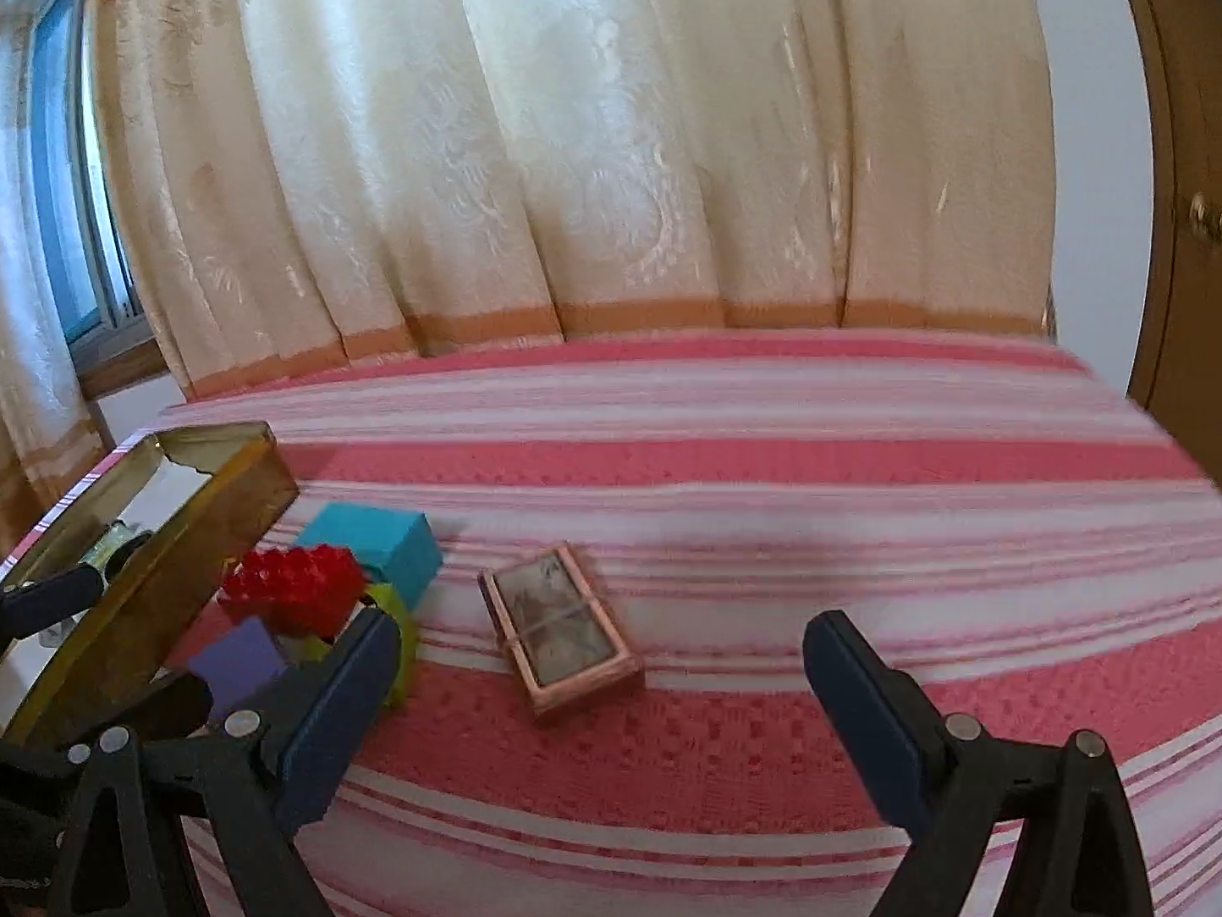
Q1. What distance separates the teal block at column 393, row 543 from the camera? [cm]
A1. 20.8 cm

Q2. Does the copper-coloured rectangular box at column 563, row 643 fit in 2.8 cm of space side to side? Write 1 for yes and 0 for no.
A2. 0

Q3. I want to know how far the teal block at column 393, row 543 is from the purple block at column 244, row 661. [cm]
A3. 8.5 cm

